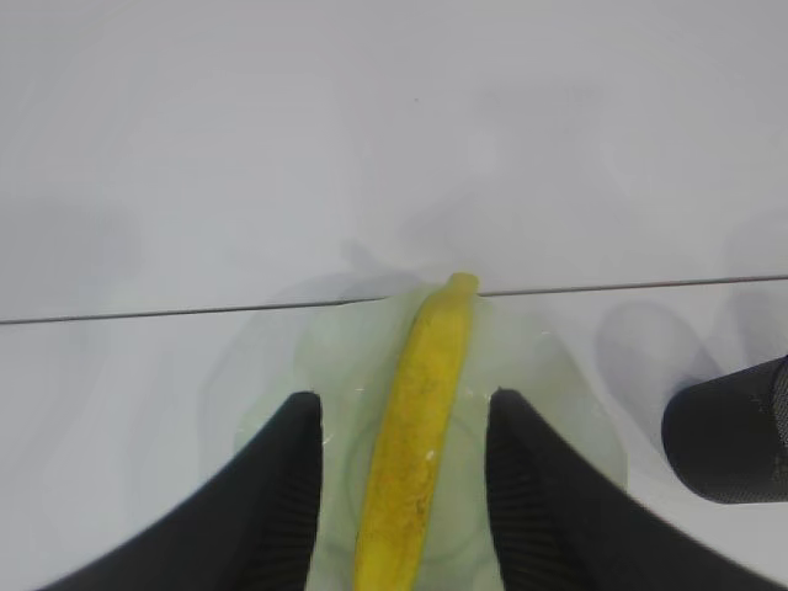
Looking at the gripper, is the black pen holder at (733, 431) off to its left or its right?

right

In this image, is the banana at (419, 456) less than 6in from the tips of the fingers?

no

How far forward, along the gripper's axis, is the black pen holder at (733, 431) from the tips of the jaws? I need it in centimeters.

19.1cm

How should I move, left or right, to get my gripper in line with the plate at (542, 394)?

right

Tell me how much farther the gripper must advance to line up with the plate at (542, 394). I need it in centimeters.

22.9cm

